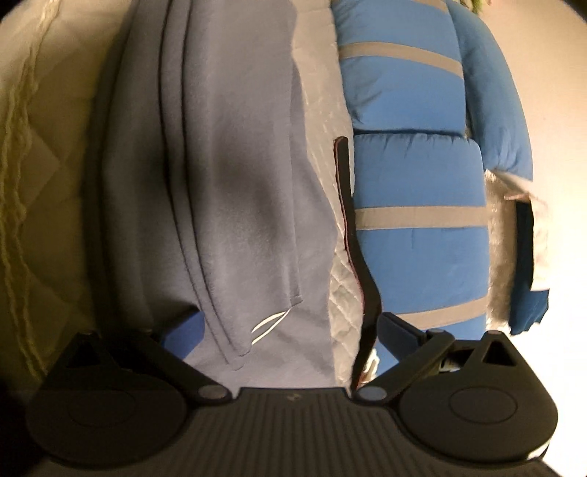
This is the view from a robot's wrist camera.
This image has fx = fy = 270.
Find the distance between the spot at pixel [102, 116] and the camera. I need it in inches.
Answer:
3.6 in.
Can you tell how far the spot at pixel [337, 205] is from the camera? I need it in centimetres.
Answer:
44.9 cm.
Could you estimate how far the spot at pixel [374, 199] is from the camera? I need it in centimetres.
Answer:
52.1 cm.
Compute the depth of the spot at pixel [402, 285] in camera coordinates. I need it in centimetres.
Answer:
51.6 cm.
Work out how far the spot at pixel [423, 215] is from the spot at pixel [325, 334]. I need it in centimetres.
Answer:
37.5 cm.
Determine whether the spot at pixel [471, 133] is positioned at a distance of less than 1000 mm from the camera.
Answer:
Yes.
